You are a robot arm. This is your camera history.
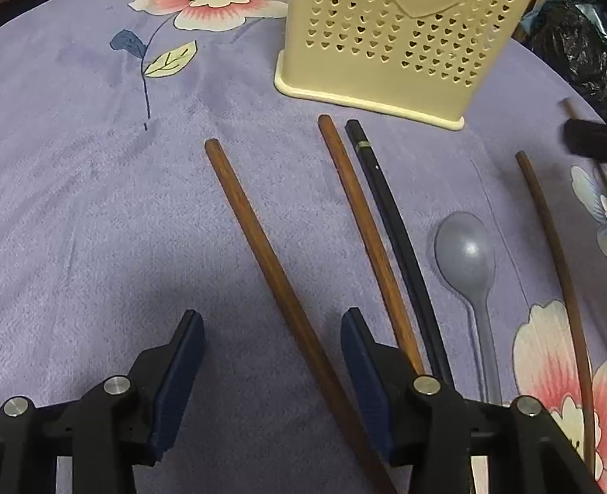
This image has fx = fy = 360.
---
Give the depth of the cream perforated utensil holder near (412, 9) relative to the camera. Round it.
The depth is 15 cm.

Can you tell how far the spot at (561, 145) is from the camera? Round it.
Depth: 25 cm.

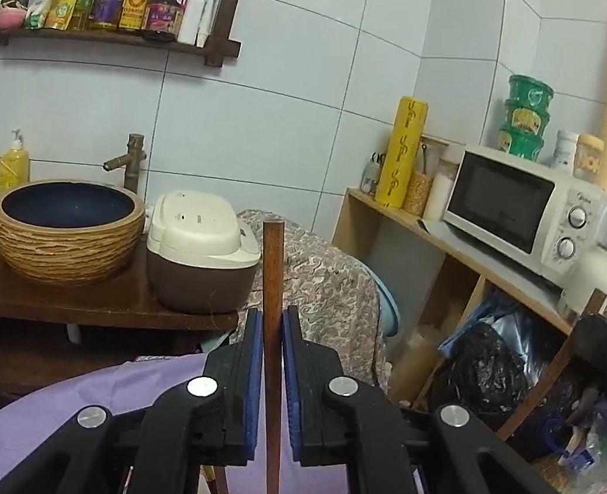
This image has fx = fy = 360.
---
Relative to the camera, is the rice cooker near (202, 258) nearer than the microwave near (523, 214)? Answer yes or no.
Yes

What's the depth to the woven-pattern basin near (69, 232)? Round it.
Roughly 57 cm from the viewpoint.

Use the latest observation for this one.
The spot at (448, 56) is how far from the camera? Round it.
107 cm.

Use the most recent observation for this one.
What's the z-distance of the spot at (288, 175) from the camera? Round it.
Maybe 118 cm.

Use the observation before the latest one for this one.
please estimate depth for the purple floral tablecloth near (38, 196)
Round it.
Its depth is about 14 cm.

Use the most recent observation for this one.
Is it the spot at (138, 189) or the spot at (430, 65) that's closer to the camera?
Pretty sure it's the spot at (138, 189).

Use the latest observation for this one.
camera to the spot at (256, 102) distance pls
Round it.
103 cm or so.

